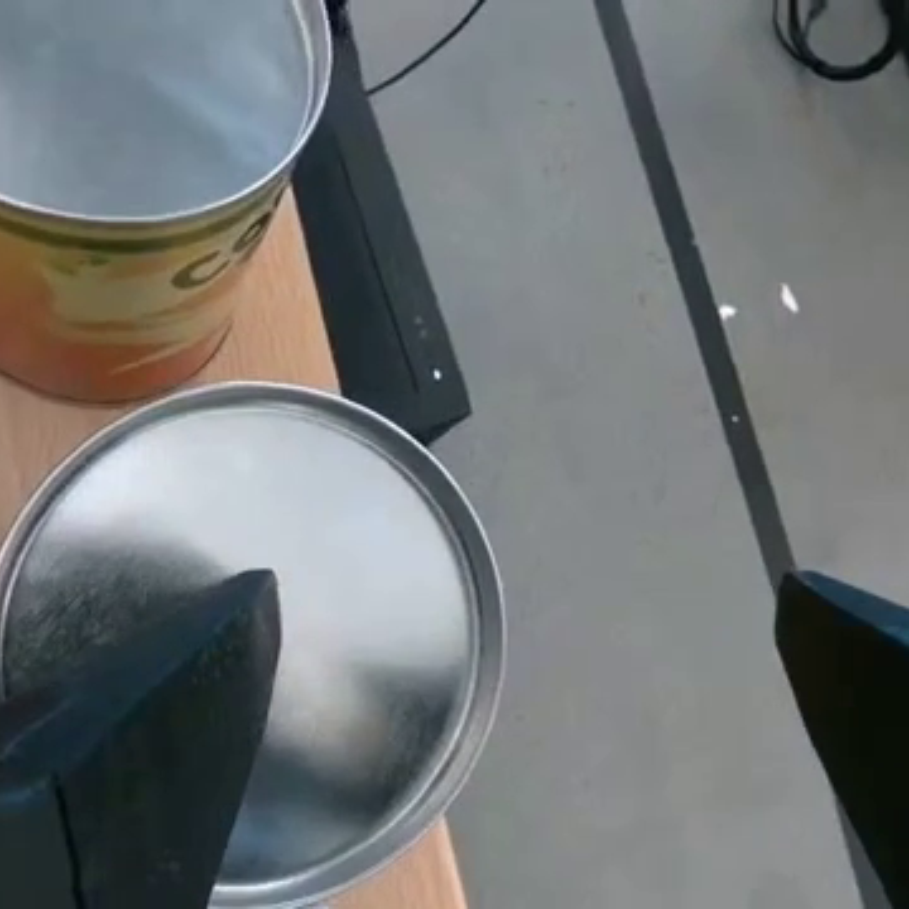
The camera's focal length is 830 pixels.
- pre-approach fingertip alignment for the silver-topped can at x=354, y=607: left: 3 centimeters, then down: 1 centimeter
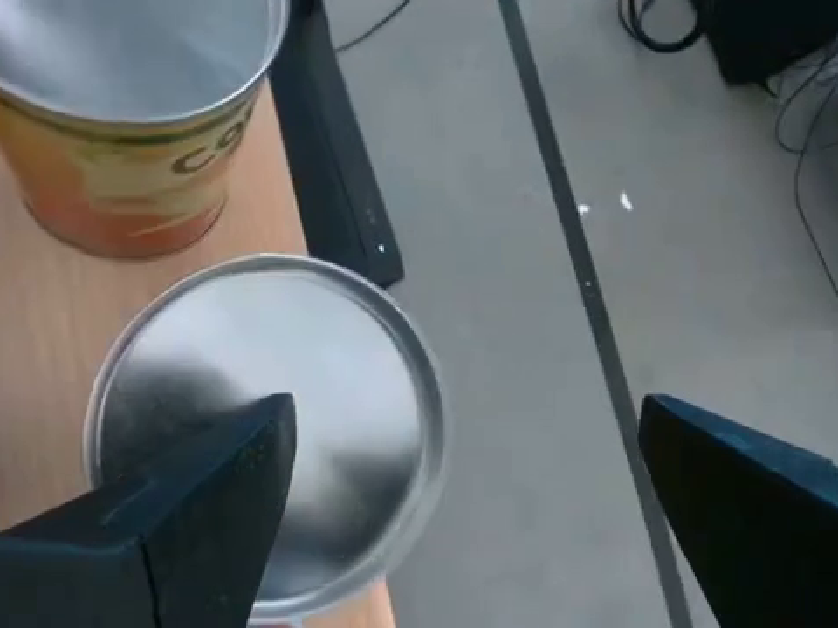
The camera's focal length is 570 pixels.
- pre-approach fingertip alignment for the orange corn can at x=116, y=105: left: 7 centimeters, then up: 6 centimeters
